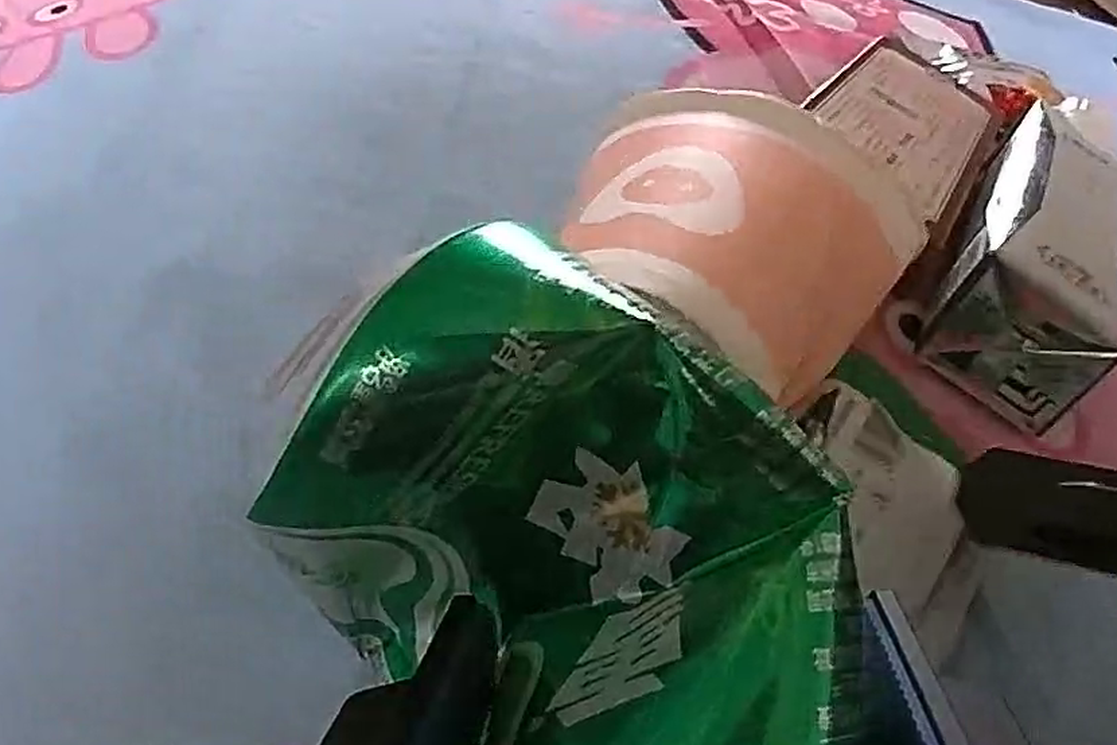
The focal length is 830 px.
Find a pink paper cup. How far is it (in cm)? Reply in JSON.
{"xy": [719, 204], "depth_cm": 17.4}
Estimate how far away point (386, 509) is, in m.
0.091
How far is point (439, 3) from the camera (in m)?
0.281
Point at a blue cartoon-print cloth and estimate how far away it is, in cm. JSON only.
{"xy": [8, 392], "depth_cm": 14.7}
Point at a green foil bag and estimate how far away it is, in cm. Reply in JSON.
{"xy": [517, 435], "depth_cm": 9.2}
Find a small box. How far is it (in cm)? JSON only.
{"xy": [1026, 314], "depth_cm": 20.1}
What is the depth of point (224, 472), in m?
0.156
